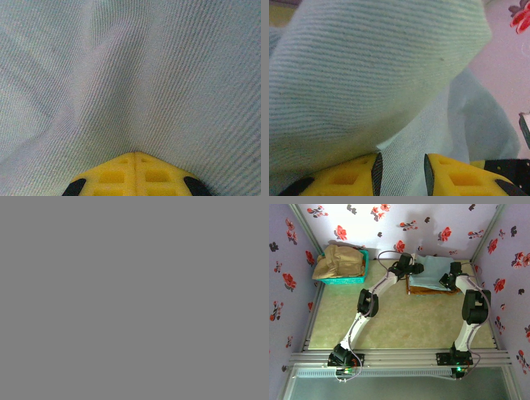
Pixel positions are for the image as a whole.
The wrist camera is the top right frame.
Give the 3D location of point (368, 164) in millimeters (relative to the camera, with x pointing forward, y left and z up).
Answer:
(75, 14, -30)

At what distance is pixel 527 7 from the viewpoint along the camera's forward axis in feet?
1.298

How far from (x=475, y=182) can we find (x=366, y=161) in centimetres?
4.7

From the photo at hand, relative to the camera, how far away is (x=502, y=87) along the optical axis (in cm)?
46.0

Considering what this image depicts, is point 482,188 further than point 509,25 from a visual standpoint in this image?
No

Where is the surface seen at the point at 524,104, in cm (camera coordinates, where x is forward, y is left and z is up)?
(43.4, -32.8, -1.7)

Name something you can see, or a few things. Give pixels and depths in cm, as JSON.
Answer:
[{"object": "trousers", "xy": [371, 73], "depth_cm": 5.2}]

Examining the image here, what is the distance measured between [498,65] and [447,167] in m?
0.475

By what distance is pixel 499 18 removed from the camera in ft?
1.425

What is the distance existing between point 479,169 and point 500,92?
0.469 m

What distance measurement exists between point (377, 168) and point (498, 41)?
0.494 m

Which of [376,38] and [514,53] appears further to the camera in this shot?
[514,53]

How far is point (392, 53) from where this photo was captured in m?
0.051

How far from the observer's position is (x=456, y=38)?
56mm

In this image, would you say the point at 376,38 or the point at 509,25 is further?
the point at 509,25

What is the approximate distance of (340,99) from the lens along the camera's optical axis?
0.172ft

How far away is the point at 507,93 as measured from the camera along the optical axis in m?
0.455

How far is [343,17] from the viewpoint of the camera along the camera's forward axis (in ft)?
0.148
